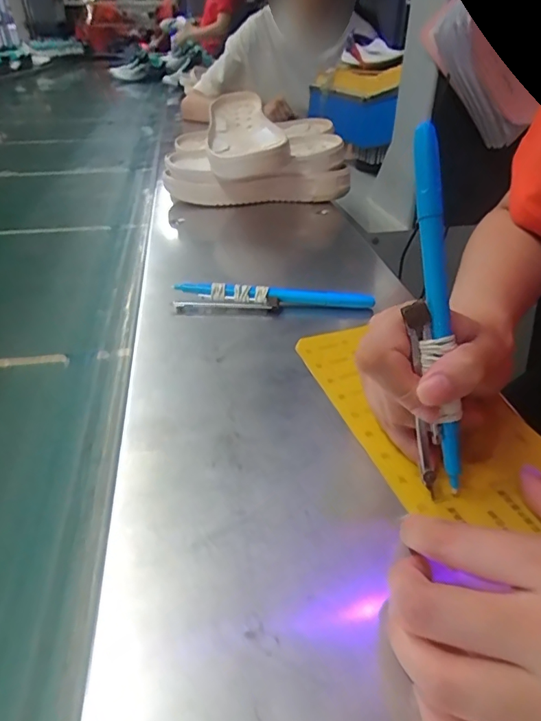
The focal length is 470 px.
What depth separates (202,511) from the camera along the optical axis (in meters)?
0.23

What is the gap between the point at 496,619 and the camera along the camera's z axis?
0.15 metres

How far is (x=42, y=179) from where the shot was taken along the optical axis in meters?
0.82

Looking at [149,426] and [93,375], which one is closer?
[149,426]

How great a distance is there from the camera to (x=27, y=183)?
80.0 centimetres

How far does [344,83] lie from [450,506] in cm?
89.9

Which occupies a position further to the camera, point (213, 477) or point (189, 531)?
point (213, 477)

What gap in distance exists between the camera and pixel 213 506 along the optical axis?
23.5 centimetres

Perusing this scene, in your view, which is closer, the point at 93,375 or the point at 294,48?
the point at 93,375

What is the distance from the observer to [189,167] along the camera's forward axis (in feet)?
2.01

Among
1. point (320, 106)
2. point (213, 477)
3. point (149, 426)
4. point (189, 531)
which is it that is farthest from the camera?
point (320, 106)

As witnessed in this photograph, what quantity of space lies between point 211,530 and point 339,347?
17.0 cm

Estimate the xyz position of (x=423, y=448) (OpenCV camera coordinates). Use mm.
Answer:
(74, 42, 229)

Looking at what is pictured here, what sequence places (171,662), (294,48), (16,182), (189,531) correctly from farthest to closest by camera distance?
(294,48)
(16,182)
(189,531)
(171,662)

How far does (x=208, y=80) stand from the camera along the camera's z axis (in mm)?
1162

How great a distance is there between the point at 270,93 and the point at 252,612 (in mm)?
1296

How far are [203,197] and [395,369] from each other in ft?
1.51

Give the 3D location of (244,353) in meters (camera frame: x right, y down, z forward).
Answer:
(-0.019, -0.005, 0.349)

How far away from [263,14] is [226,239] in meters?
0.88

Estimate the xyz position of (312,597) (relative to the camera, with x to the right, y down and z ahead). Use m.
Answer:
(0.017, 0.097, 0.193)

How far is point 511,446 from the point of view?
26.3cm

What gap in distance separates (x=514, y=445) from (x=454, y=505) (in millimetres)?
61

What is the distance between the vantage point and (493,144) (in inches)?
24.01
